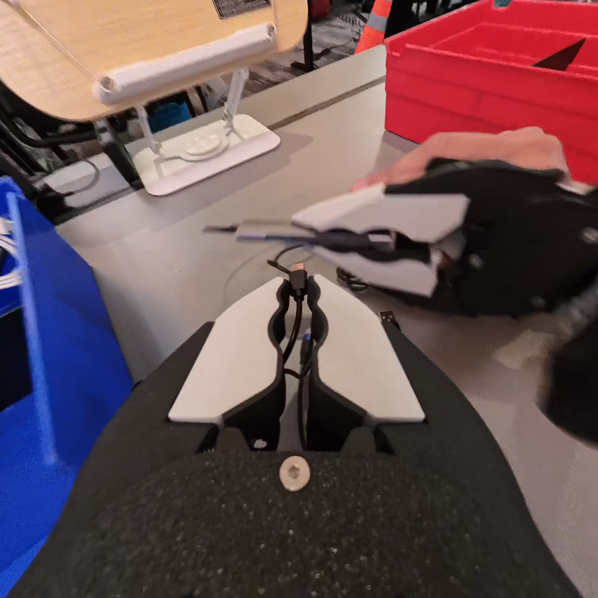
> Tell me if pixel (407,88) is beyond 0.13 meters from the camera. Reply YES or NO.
YES
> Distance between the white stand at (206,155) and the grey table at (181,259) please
0.217 meters
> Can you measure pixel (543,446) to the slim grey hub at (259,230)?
0.231 meters
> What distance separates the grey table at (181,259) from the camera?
0.292 meters
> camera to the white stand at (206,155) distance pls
0.404 meters
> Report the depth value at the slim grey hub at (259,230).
0.173 meters
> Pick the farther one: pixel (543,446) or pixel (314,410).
pixel (543,446)
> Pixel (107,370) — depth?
0.179 meters
